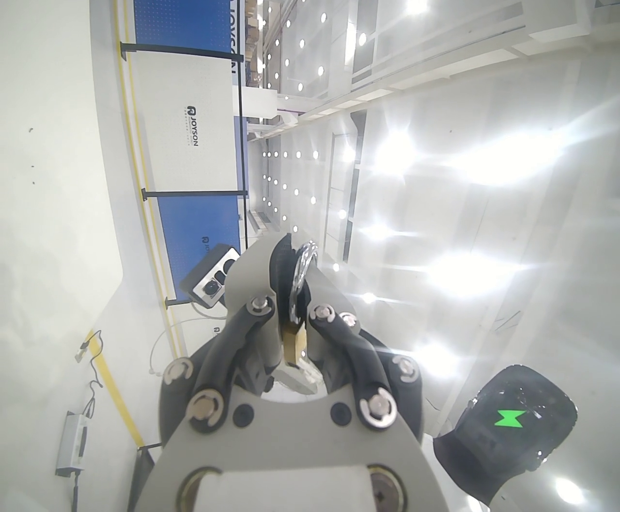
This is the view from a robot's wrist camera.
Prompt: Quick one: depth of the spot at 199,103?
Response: ~235.1 cm.

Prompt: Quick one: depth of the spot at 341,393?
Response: ~6.7 cm.

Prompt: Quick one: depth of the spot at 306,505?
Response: ~4.5 cm.

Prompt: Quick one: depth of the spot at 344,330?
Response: ~8.5 cm.

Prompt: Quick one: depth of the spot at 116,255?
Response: ~51.4 cm.

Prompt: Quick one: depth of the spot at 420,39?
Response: ~345.1 cm.

